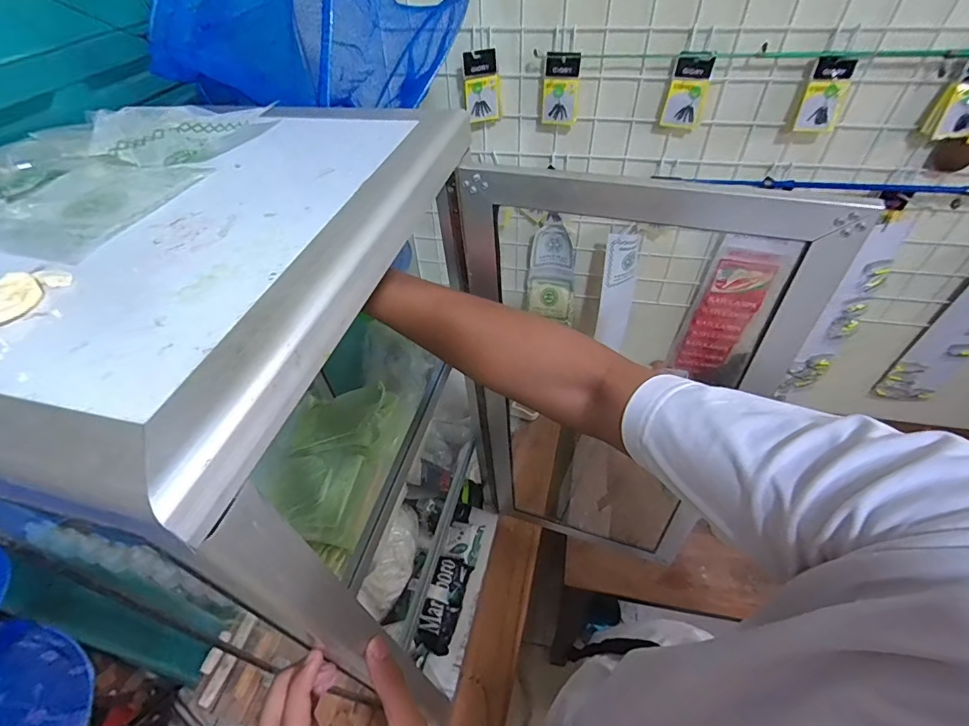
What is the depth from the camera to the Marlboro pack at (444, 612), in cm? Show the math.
Opposite edges: (458, 557), (428, 651)
Actual span across the line of sight ~ 15.0 cm
Span in pixels = sqrt((458 - 428)**2 + (651 - 557)**2) = 99 px
Focal length ~ 460 px
Depth = focal length * actual span / span in pixels = 460 * 15.0 / 99 = 69.7 cm
